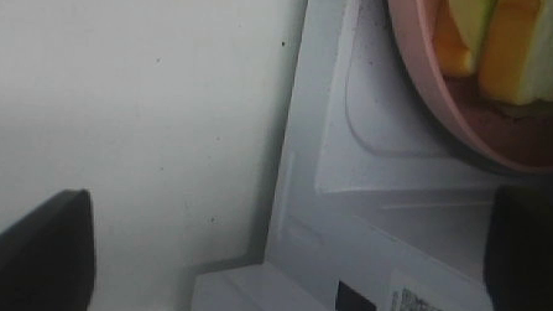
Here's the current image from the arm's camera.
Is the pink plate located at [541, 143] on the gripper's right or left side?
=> For the pink plate, it's right.
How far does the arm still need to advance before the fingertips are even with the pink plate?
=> Roughly 169 millimetres ahead of the tips.
